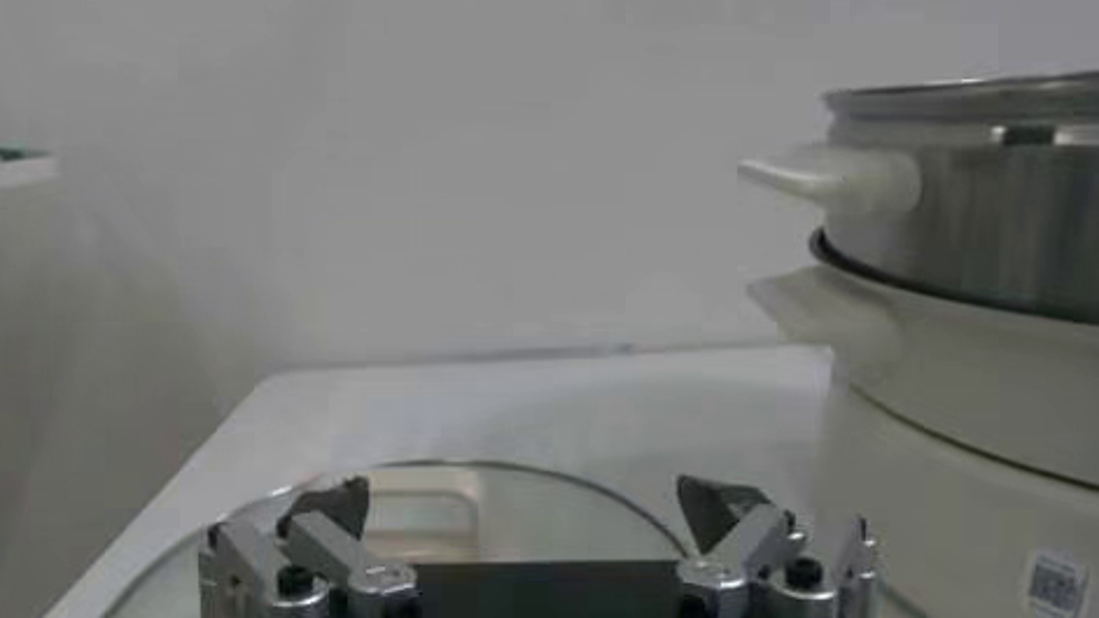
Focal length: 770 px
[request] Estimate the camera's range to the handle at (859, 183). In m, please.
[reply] Looking through the camera, the handle at (859, 183) is about 0.28 m away.
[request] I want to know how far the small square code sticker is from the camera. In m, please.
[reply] Along the camera's viewing axis, the small square code sticker is 0.25 m out.
